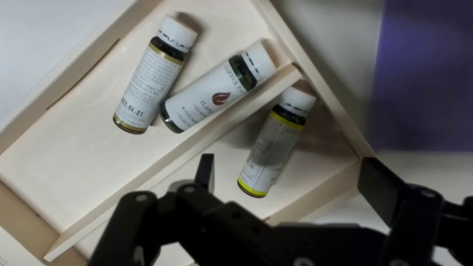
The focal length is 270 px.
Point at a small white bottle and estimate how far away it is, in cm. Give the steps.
Location: (285, 123)
Endpoints: (249, 194), (301, 91)
Apparent span = sqrt((301 - 249)^2 + (194 - 91)^2) = 115 px
Actual span: about 7.7 cm
Depth = focal length * actual span / apparent span = 270 * 7.7 / 115 = 18.1 cm
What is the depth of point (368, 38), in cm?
17.1
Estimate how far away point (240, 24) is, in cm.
17.1
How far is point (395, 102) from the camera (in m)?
0.183
